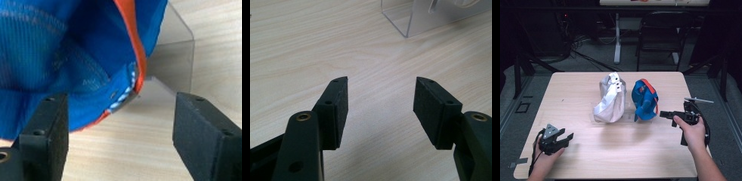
Is the separation between pixel (x=191, y=59) and the camera under 0.3 m? Write 1 for yes and 0 for no. 1
Need to know the nearer one: pixel (x=42, y=119) or pixel (x=69, y=158). pixel (x=42, y=119)
So how far away from us is pixel (x=163, y=44) in this picture (m)? Number only. 0.265
